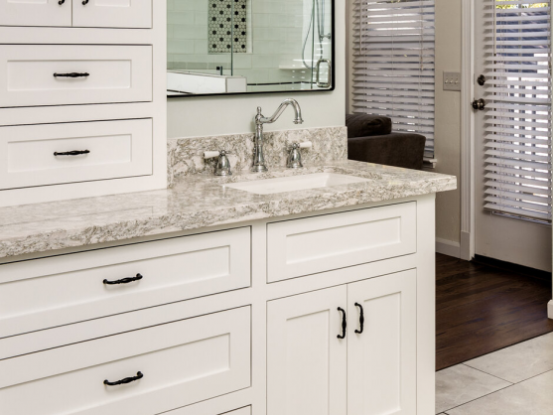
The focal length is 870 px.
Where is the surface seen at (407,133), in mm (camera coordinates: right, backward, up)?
(788, -5247, 447)

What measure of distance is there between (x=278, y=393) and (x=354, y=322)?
0.30 metres

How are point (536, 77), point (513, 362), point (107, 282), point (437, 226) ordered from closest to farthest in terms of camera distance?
point (107, 282)
point (513, 362)
point (536, 77)
point (437, 226)

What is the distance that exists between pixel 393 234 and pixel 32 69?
107cm

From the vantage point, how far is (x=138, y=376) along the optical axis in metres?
2.21

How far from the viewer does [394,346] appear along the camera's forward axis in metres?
2.63

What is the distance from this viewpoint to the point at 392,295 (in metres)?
2.61

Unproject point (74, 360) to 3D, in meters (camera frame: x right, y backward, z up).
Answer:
(-0.44, -2.13, -0.35)

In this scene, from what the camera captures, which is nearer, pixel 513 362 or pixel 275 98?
pixel 275 98

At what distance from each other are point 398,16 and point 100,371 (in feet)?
13.6

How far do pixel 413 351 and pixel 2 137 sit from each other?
1.29 meters

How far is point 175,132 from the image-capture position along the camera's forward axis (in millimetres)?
2882

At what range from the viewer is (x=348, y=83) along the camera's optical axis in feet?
20.8

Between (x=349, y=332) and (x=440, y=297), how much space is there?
7.41ft

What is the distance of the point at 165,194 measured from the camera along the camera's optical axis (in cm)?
254

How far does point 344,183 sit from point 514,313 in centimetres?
187

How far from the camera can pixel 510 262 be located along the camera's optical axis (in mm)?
5200

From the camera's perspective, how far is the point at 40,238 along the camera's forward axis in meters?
2.03

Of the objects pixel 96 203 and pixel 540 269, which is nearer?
pixel 96 203

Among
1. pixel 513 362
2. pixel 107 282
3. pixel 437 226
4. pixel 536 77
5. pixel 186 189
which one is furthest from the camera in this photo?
pixel 437 226

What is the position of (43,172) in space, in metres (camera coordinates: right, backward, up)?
(-0.59, -2.43, 0.09)

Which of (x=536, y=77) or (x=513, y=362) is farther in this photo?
(x=536, y=77)

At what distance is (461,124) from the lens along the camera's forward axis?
5.40 meters
